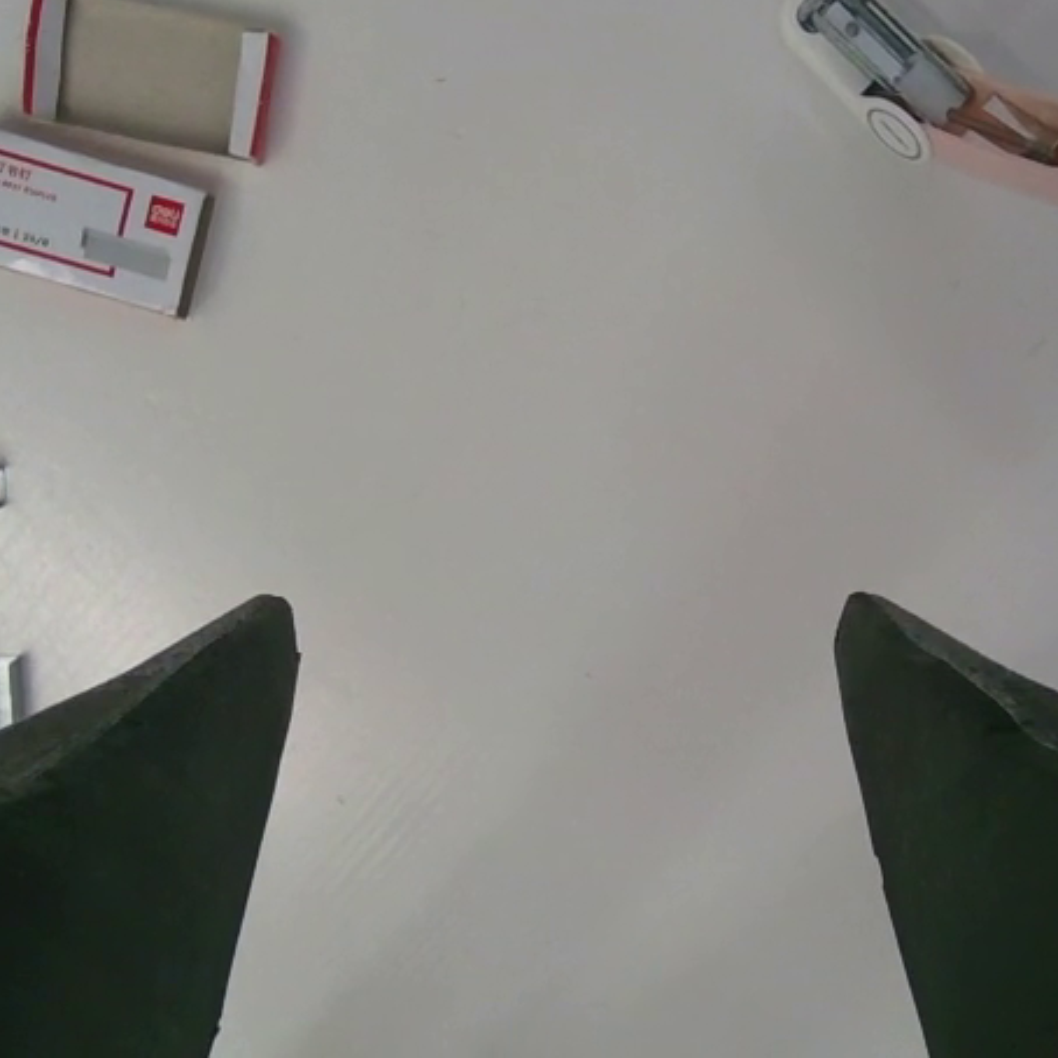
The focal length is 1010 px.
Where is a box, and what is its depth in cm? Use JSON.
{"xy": [78, 220], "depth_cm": 29.1}
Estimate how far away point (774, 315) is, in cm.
32.3
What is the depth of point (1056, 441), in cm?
33.7
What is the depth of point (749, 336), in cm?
32.3
